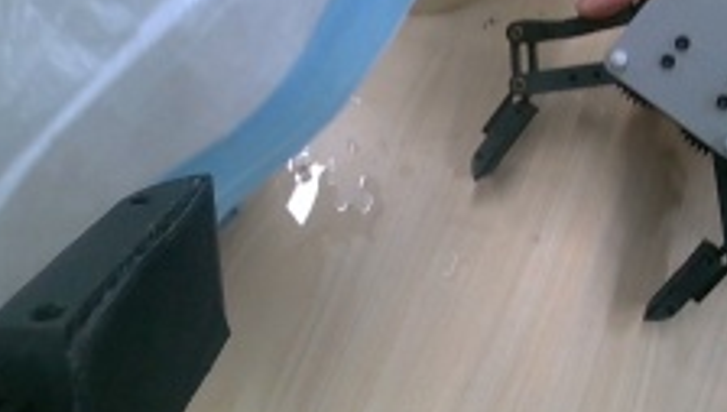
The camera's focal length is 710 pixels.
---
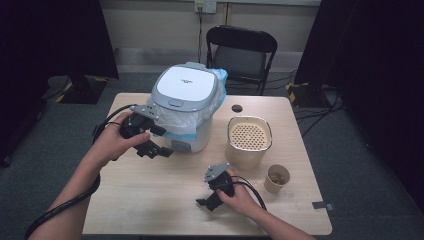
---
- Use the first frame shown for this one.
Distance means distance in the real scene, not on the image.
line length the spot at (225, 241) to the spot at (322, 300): 5 centimeters
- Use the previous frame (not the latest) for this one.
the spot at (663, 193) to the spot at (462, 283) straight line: 11 centimeters
